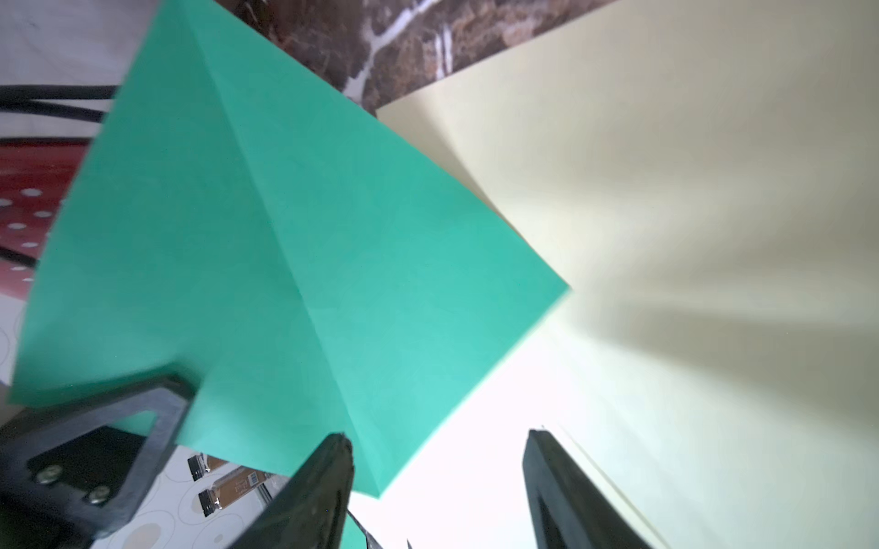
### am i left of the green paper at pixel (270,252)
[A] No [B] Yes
[A] No

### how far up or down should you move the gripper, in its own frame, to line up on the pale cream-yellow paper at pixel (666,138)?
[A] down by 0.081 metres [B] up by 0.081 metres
[B] up by 0.081 metres

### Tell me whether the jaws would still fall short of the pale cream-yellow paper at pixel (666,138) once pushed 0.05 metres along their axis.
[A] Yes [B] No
[B] No

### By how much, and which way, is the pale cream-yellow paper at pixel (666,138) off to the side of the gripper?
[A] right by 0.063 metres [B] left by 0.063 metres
[A] right by 0.063 metres

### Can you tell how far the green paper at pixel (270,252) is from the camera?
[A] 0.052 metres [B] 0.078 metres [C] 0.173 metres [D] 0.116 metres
[D] 0.116 metres

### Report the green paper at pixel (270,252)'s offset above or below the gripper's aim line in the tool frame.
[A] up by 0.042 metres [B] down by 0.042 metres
[A] up by 0.042 metres

